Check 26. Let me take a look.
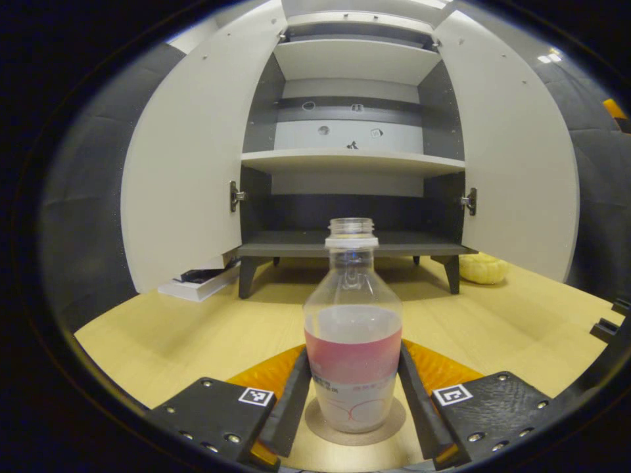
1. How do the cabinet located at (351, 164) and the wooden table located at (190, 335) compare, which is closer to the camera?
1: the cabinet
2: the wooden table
2: the wooden table
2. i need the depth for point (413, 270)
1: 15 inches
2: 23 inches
2: 23 inches
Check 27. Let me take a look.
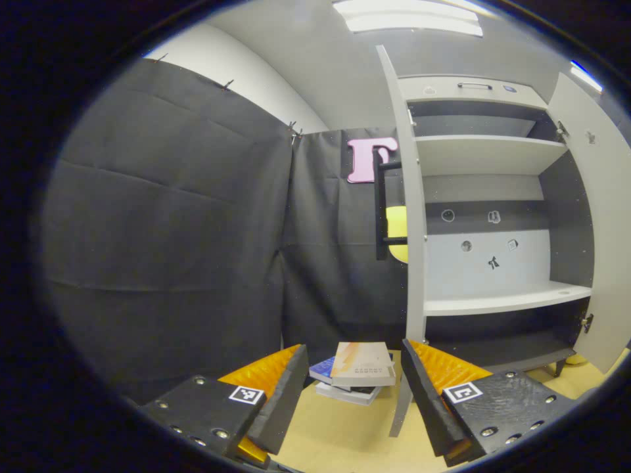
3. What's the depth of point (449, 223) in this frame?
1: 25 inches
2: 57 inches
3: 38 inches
1: 25 inches
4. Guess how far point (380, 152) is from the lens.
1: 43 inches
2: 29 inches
1: 43 inches
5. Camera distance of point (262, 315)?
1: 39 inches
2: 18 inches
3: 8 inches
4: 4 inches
1: 39 inches
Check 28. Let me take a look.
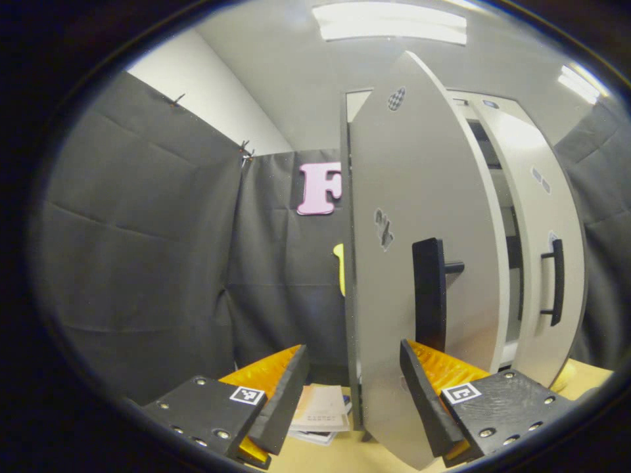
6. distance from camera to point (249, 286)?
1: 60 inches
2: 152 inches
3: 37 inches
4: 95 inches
3: 37 inches
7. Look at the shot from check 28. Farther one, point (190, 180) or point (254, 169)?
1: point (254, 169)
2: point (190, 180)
1: point (254, 169)
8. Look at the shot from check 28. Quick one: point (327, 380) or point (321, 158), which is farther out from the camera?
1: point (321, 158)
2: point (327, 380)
1: point (321, 158)
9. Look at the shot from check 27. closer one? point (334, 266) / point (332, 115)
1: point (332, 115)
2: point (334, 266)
2: point (334, 266)
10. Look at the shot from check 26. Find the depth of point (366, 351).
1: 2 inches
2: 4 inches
2: 4 inches
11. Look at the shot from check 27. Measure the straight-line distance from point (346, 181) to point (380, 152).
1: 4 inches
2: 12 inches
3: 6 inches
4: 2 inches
2: 12 inches
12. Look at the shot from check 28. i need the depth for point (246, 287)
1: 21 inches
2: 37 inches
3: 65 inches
2: 37 inches
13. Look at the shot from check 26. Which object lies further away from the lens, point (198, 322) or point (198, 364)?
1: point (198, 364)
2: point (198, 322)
2: point (198, 322)
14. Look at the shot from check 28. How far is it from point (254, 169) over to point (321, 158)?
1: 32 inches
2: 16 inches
2: 16 inches
